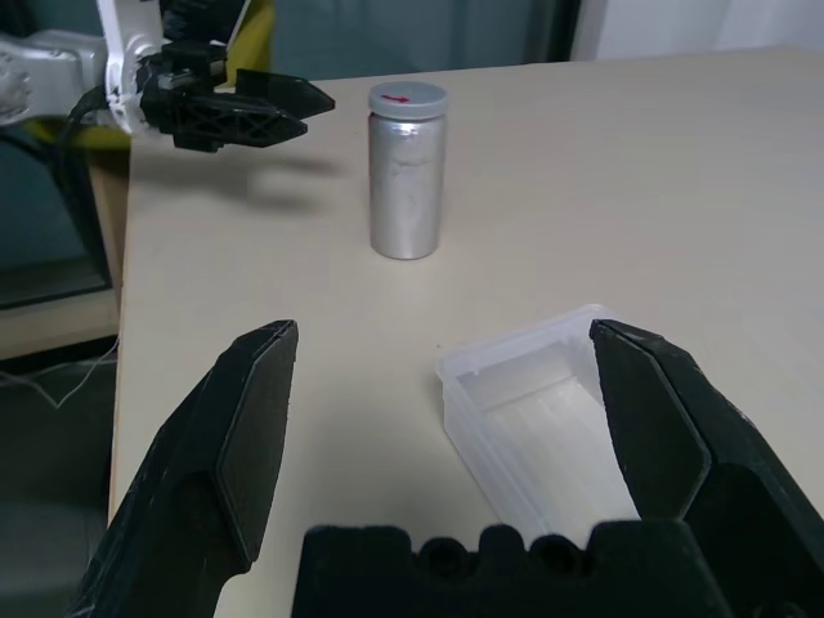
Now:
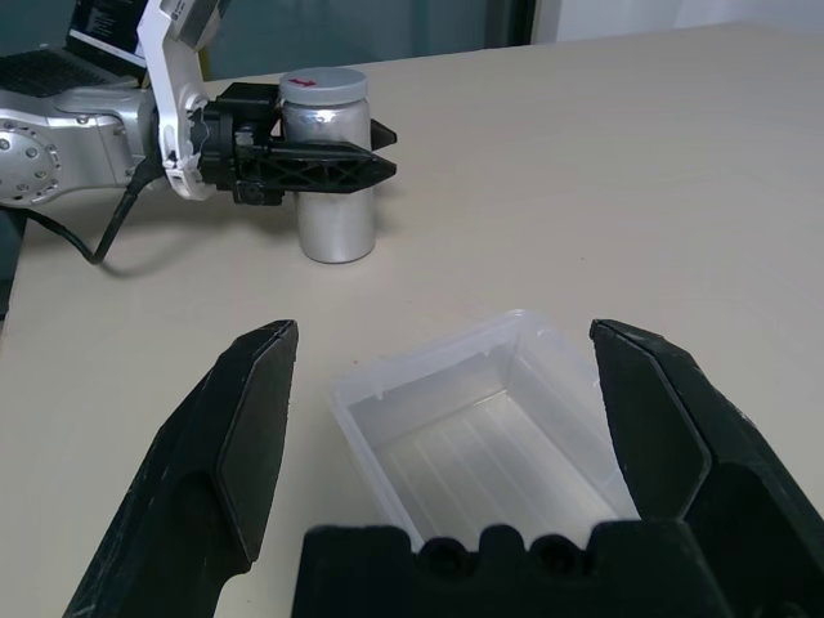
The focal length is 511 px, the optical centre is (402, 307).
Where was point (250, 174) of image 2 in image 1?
moved
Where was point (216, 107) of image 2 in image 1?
moved
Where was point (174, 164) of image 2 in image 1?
moved
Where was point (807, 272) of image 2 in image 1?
out of view
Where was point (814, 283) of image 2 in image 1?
out of view
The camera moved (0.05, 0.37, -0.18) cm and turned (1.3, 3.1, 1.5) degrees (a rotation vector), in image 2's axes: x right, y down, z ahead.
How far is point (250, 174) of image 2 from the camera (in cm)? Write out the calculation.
In image 1: it moved, so can't triangulate
Depth ≈ 30.3 cm
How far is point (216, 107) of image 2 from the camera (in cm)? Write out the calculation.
In image 1: it moved, so can't triangulate
Depth ≈ 29.5 cm
